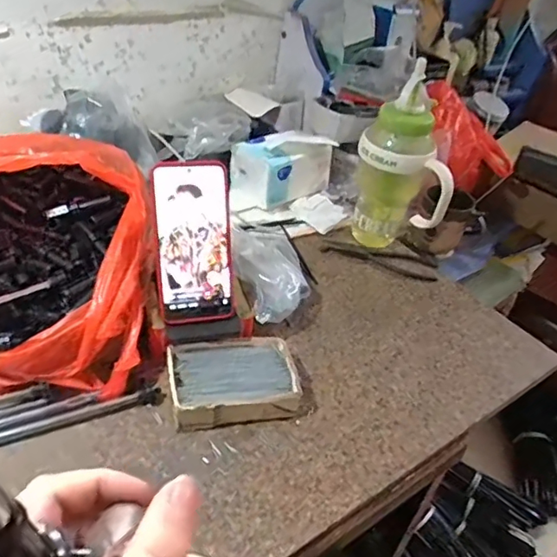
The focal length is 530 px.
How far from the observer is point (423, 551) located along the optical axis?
3.643 feet

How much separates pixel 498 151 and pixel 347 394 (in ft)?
1.83

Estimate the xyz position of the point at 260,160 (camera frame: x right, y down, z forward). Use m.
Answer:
(-0.027, -0.178, 0.799)

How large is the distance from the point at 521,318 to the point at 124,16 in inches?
54.05

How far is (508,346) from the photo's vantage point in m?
0.68

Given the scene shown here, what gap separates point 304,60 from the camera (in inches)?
36.66

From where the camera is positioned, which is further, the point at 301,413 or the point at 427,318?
the point at 427,318

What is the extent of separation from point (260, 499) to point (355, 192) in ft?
1.87

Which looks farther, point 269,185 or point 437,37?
point 437,37

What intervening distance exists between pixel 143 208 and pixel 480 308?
1.535 feet

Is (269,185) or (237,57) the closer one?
(269,185)

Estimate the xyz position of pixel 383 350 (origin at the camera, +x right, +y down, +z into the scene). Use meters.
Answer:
(0.130, 0.089, 0.654)

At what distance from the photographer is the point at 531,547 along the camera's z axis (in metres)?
1.23

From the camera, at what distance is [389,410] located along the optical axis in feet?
1.92

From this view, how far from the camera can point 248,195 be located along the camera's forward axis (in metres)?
0.86

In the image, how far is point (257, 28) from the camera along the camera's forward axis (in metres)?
0.91

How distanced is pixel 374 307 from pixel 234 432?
0.28 meters

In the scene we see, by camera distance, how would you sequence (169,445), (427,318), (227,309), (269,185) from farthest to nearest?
1. (269,185)
2. (427,318)
3. (227,309)
4. (169,445)

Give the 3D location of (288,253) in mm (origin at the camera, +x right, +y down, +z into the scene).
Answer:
(14, -33, 717)

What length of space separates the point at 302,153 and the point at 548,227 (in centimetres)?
53.7

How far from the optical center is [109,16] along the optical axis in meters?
0.76

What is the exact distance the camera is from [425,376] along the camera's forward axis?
2.069 feet

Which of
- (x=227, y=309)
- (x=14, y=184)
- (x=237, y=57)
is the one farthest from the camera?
(x=237, y=57)
